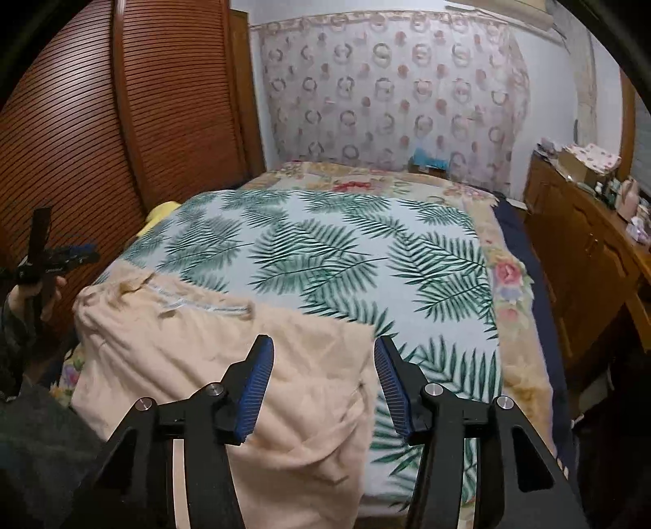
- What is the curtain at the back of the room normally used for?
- It is normally used to cover a window for privacy and to soften or block the light.
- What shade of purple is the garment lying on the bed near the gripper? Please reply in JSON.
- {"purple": false, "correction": "The garment on the bed is a pale peach or beige colour, not purple."}
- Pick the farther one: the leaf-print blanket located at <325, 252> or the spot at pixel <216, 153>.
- the spot at pixel <216, 153>
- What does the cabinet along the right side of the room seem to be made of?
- Brown wood, or something finished to look like it
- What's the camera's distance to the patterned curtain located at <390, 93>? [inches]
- roughly 62.4 inches
